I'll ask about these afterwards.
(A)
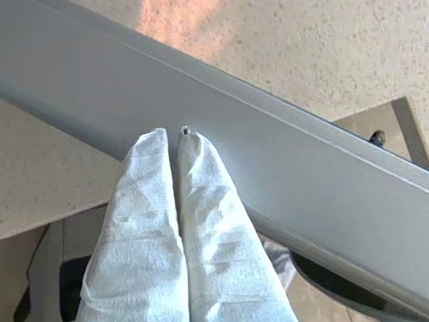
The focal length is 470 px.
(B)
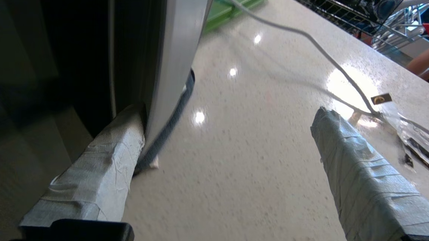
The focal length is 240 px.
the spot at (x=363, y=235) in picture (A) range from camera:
14.3 cm
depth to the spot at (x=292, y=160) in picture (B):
32.2 cm
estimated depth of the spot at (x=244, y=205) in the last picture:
26.4 cm
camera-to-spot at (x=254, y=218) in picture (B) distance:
26.0 cm
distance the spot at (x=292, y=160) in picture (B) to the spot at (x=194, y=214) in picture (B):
15.4 cm
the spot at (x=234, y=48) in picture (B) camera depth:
42.5 cm
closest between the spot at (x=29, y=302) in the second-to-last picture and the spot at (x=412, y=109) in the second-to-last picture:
The spot at (x=412, y=109) in the second-to-last picture
